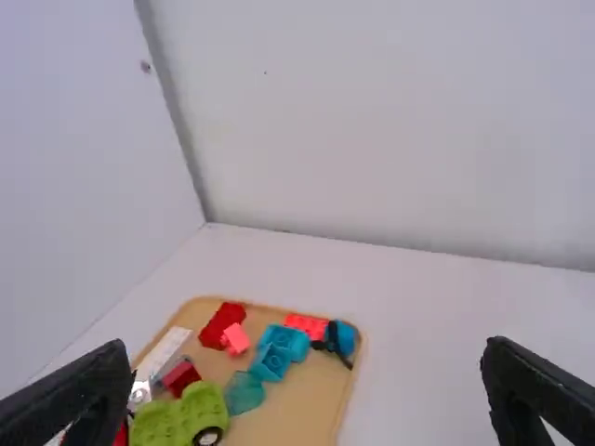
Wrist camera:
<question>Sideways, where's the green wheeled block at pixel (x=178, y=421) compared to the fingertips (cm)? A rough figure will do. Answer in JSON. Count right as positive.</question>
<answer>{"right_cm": -13}</answer>
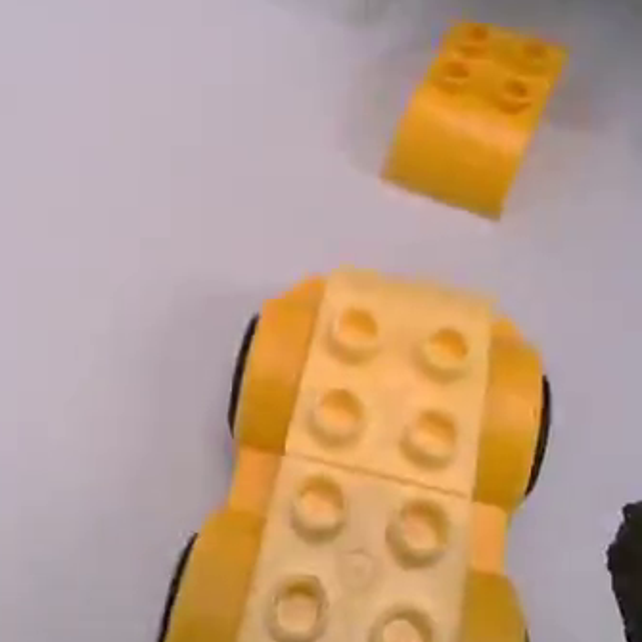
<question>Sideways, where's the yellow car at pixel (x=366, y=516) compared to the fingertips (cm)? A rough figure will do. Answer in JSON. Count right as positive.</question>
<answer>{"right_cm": 2}</answer>
